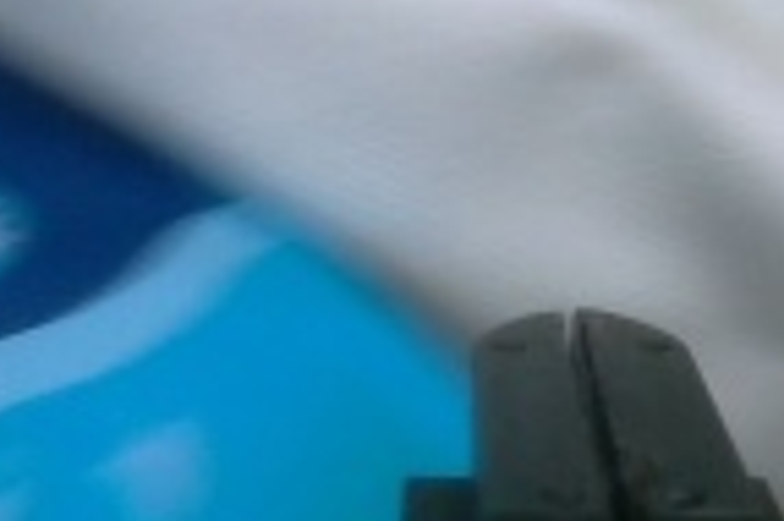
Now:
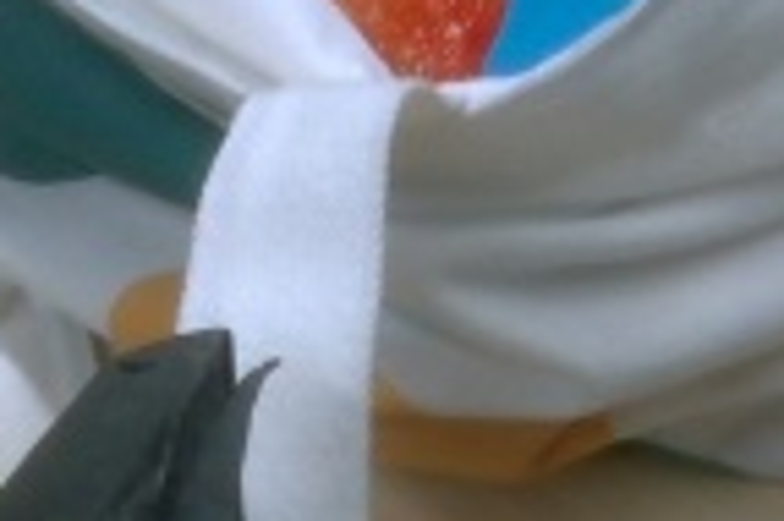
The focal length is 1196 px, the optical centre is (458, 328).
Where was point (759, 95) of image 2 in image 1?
out of view
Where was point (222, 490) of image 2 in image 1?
on the gripper
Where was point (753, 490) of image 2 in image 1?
out of view
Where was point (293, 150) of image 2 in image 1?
out of view
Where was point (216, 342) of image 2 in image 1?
out of view
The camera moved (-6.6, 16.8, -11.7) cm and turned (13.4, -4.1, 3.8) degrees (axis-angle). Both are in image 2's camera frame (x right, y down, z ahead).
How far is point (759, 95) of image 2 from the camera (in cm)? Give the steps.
Same point in image 1: out of view, so can't triangulate
Estimated depth ~ 16.3 cm
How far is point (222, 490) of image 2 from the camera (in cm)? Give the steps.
Same point in image 1: it moves with the camera, so can't triangulate
Estimated depth ~ 8.7 cm
